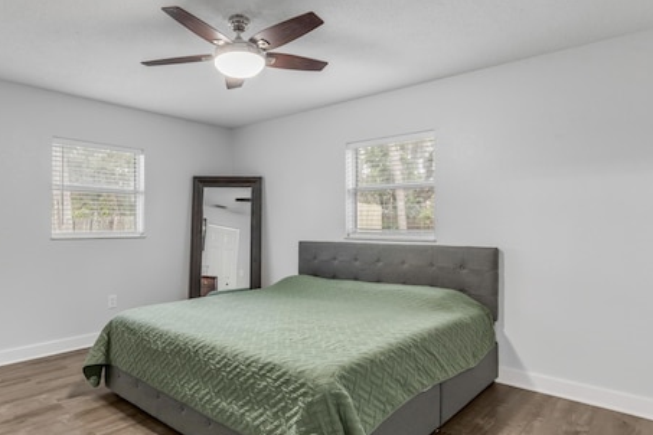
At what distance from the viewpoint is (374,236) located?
13.6ft

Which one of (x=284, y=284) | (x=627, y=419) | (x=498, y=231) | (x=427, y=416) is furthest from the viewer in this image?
(x=284, y=284)

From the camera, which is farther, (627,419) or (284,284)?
(284,284)

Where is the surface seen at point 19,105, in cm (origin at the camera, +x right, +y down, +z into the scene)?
(-270, -98, 348)

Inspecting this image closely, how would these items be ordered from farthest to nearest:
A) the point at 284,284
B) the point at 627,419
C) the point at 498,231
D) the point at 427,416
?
the point at 284,284 > the point at 498,231 > the point at 627,419 > the point at 427,416

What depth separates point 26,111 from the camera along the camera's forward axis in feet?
11.6

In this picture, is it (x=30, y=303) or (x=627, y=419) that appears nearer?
(x=627, y=419)

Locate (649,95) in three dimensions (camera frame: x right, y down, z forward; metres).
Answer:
(2.04, -0.77, 2.89)

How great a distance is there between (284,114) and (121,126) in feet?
5.74

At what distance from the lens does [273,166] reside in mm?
4929

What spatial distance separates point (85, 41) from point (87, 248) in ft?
6.82

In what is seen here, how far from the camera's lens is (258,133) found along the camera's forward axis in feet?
16.7

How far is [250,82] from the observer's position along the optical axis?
143 inches

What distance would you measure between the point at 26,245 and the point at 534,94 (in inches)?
172

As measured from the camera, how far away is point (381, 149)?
4.13 metres

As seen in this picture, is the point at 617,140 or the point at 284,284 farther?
the point at 284,284

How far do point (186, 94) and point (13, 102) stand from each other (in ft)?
4.83

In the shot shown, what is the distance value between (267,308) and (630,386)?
2453mm

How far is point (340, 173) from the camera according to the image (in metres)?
4.35

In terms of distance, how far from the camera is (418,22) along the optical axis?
266 centimetres

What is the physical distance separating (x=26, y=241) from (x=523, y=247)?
4.16 m

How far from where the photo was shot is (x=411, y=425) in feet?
7.25

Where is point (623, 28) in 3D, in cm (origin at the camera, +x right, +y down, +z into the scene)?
(186, -119, 286)
